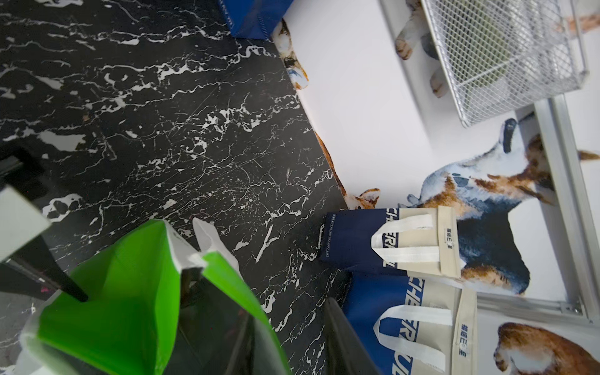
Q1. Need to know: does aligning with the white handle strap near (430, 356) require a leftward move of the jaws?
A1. No

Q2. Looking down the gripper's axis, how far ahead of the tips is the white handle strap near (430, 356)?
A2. Roughly 0.149m ahead of the tips.

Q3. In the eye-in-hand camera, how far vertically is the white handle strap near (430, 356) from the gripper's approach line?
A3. It's 0.323m down.

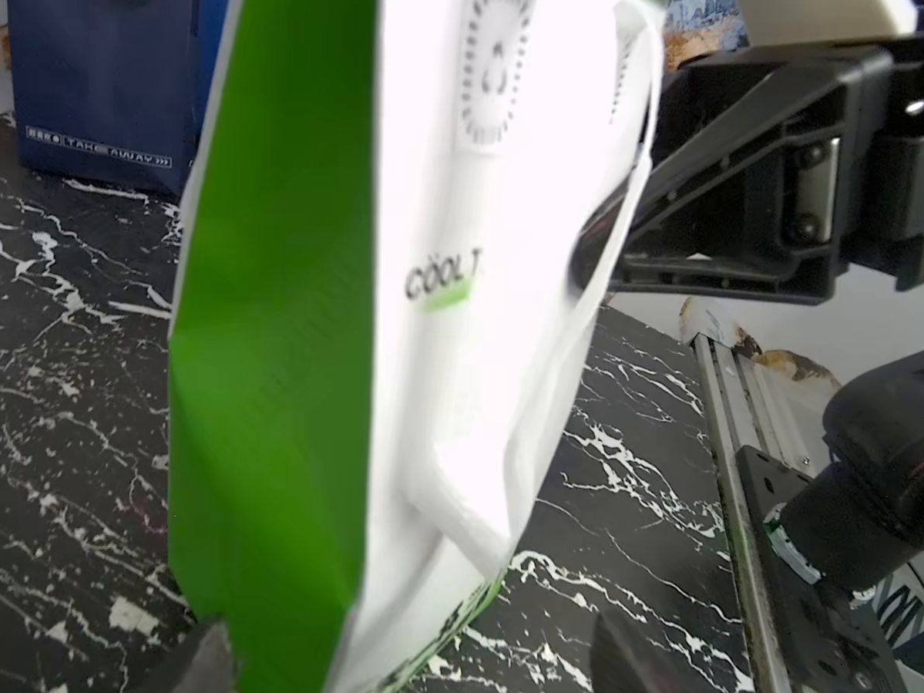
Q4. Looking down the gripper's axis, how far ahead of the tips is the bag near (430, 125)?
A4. Roughly 0.025m ahead of the tips.

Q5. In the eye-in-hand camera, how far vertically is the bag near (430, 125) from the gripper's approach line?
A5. It's 0.080m up.

